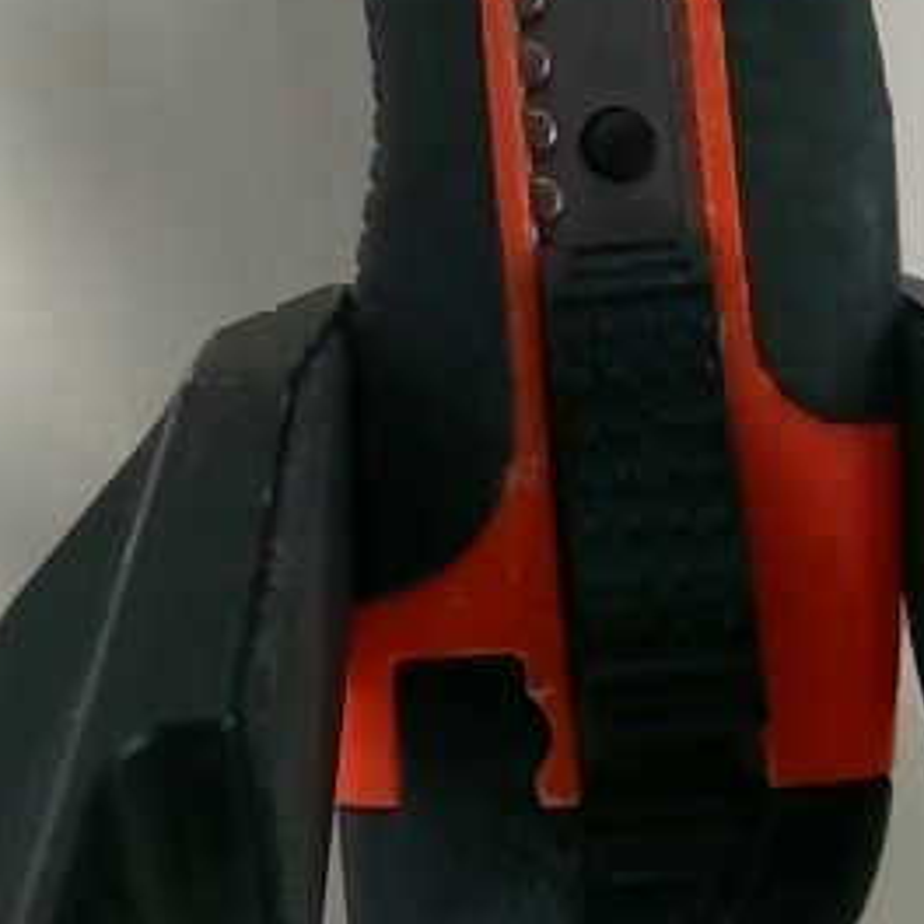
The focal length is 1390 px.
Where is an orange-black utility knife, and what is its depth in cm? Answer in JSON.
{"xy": [621, 673], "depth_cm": 8.5}
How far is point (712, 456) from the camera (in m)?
0.086
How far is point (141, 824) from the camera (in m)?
0.061
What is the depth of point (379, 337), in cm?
8.9
